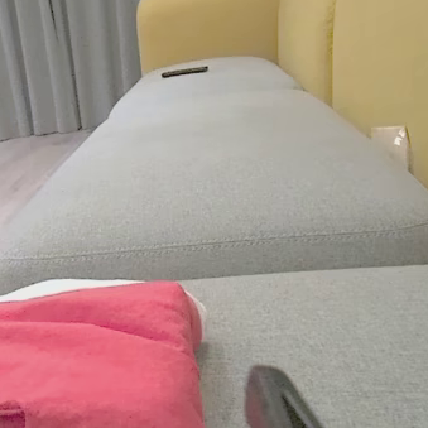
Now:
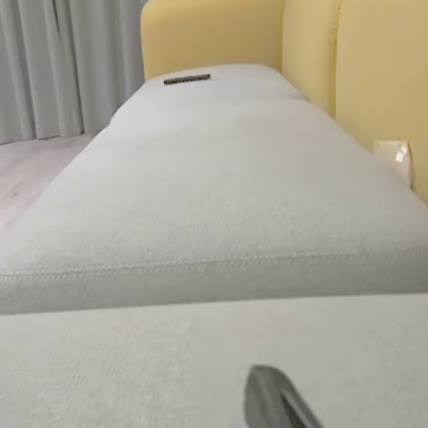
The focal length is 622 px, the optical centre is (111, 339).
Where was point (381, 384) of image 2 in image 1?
[387, 341]
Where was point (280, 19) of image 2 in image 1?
[276, 11]
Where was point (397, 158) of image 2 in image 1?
[395, 142]
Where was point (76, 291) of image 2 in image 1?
[85, 273]
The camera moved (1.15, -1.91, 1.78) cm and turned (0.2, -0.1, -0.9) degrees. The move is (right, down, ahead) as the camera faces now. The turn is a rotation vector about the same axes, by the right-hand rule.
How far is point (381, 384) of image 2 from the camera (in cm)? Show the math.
In image 1: (387, 341)
Lens distortion: small
With the camera's turn undone = (387, 341) rotated by (-0.2, 0.1, 0.9) degrees = (388, 348)
Shift in y = 348 − 384 = -36 px
Pixels from centre = 348 − 339 = 9 px
Depth = (focal length × move down − pixels from centre × move ahead) ÷ shift = (622 × (-1.91) − 9 × 1.78) ÷ (-36) = (-1188.02 − 16.02) ÷ (-36) = -1204.04 ÷ (-36) = 33.4 cm
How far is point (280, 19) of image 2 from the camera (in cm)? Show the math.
In image 1: (276, 11)
Lens distortion: small
With the camera's turn undone = (276, 11) rotated by (-0.2, 0.1, 0.9) degrees = (282, 16)
Shift in y = 16 − 19 = -3 px, too small to triangulate
Estimated depth ≈ 259.1 cm
